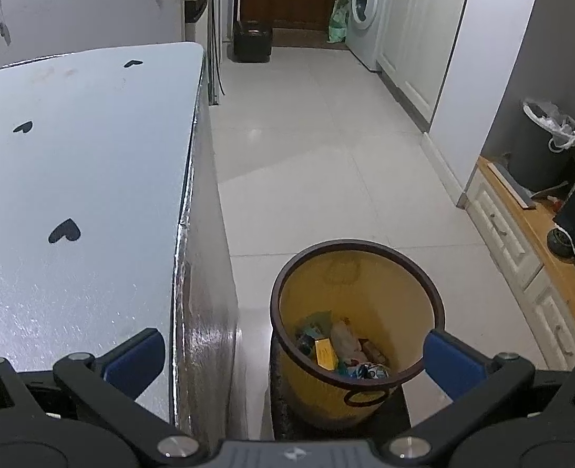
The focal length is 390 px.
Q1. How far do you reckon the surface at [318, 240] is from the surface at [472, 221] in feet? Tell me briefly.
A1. It's about 2.2 ft.

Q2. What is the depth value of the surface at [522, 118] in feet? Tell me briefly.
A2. Close to 3.8 ft.

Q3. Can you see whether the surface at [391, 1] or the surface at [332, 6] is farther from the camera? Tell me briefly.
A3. The surface at [332, 6].

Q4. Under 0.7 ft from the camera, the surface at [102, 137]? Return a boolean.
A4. false

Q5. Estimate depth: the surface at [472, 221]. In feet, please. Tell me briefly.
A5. Around 4.8 ft.

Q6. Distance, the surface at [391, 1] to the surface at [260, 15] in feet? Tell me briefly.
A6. I get 4.0 ft.

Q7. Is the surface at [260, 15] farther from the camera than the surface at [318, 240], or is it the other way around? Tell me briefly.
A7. I think the surface at [260, 15].

